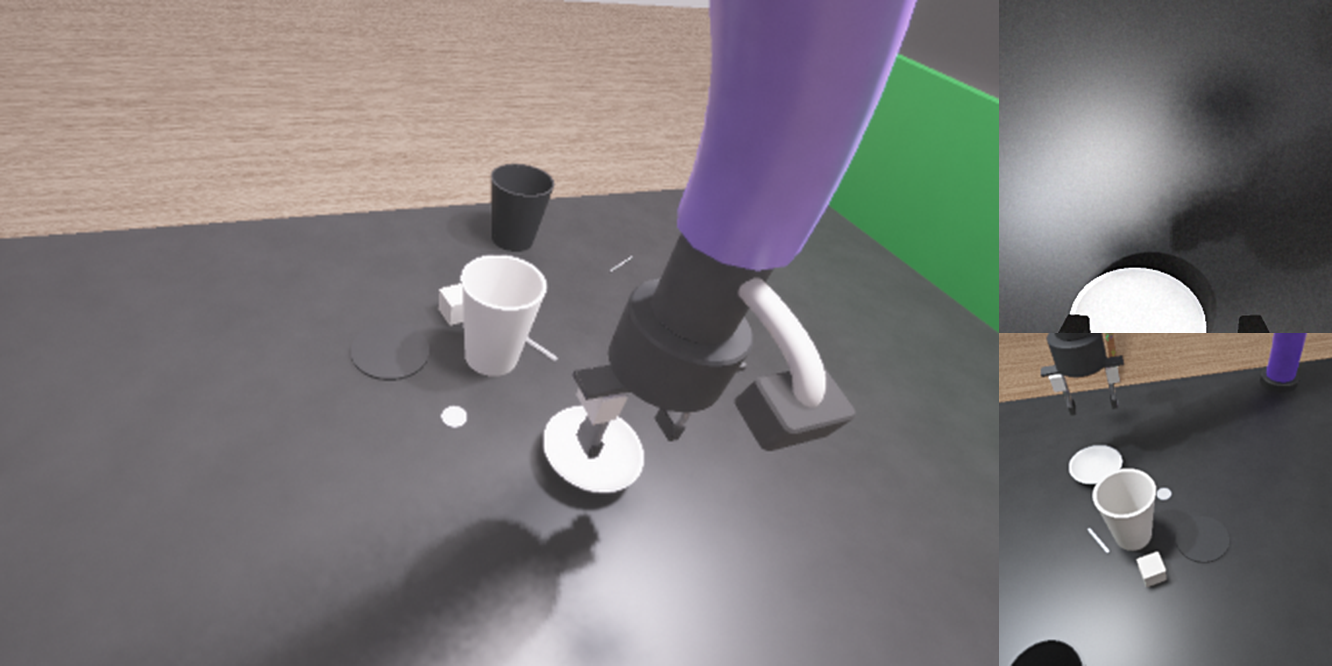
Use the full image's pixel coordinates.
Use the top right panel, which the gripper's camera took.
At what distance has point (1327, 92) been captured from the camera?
238 mm

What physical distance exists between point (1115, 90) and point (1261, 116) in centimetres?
10.2

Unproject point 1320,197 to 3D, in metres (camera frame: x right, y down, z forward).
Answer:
(0.116, 0.021, 0.244)

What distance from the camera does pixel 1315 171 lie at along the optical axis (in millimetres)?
242

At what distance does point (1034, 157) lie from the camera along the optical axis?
237 millimetres

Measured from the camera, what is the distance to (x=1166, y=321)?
0.802ft

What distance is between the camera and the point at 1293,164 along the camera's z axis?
0.242 m

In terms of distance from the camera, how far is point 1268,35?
9.21 inches

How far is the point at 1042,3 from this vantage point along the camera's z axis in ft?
0.747

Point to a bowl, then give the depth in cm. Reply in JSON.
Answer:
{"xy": [1141, 324], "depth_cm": 24.4}

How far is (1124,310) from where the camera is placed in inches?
9.57

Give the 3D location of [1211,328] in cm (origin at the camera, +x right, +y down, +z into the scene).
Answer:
(3.6, 12.5, 25.0)
